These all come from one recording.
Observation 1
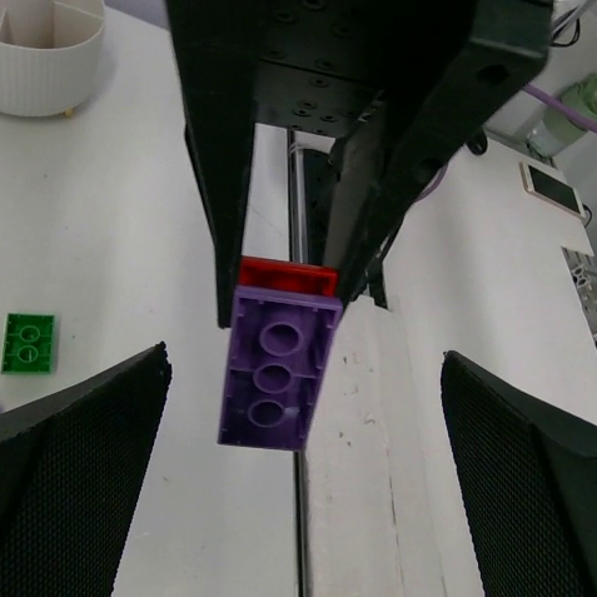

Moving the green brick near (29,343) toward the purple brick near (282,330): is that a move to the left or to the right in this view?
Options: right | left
right
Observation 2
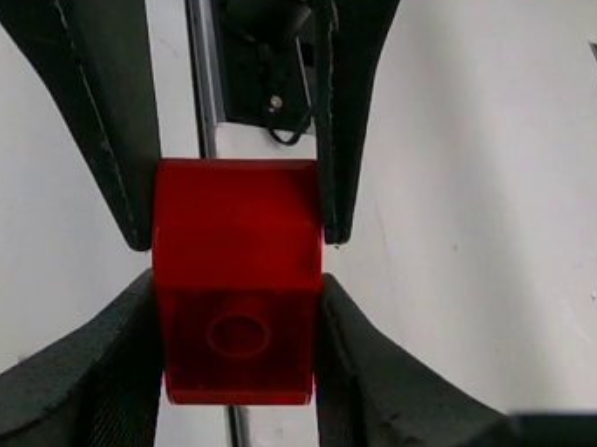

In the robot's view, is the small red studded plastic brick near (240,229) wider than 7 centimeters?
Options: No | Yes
No
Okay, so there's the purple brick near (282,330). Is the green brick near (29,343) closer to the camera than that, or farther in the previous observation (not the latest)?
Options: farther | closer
farther
